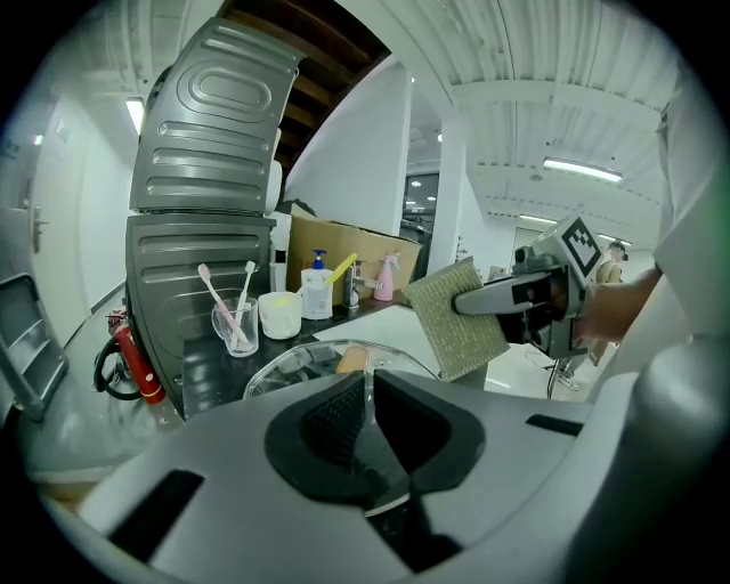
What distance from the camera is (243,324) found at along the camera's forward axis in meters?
0.29

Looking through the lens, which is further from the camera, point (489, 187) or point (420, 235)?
point (489, 187)

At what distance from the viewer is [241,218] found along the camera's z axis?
506mm

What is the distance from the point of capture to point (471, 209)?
467.3 cm

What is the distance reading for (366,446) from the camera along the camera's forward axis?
0.518 feet

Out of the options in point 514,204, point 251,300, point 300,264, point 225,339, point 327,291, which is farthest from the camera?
point 514,204

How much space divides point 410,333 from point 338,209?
52.92 inches

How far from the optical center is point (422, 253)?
1.92 metres

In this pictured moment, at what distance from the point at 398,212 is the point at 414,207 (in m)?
4.85

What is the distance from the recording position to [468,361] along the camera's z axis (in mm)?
180

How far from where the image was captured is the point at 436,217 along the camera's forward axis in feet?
5.74

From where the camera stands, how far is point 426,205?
200.53 inches

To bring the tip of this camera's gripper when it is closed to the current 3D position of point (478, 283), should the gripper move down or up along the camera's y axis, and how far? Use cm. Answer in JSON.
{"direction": "up", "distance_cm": 5.9}

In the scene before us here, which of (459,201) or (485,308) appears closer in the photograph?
(485,308)

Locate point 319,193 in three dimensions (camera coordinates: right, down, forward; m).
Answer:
(-0.480, -0.969, 1.599)

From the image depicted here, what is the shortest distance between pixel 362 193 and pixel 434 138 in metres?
3.97

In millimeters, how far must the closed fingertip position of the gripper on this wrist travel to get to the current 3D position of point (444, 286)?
123

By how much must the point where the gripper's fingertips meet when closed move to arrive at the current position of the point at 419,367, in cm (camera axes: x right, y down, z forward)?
(9.3, 10.1, 19.7)

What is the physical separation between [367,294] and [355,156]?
4.203ft

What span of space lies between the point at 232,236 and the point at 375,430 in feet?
2.24

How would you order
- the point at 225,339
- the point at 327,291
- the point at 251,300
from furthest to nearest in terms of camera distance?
1. the point at 327,291
2. the point at 251,300
3. the point at 225,339

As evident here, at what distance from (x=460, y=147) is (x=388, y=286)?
76.40 inches

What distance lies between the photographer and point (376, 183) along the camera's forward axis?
1.19 meters

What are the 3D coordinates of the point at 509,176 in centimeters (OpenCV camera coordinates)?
(283.1, -222.8, 247.4)

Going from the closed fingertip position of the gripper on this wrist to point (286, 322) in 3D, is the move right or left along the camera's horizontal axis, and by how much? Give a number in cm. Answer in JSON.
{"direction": "left", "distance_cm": 18.5}

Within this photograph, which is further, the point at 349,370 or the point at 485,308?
the point at 349,370

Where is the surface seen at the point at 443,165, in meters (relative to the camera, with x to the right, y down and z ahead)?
(0.853, -1.368, 1.598)
